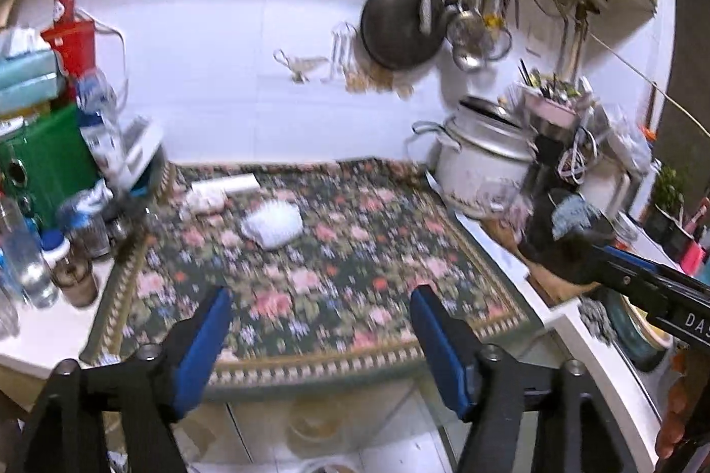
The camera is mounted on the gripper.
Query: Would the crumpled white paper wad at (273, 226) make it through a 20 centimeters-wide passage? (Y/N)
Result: Y
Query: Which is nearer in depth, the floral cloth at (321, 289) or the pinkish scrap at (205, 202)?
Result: the floral cloth
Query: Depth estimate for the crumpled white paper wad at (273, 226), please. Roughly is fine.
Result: Its depth is about 59 centimeters.
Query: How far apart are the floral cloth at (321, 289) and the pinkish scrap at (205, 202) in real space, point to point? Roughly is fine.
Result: I get 33 centimeters.
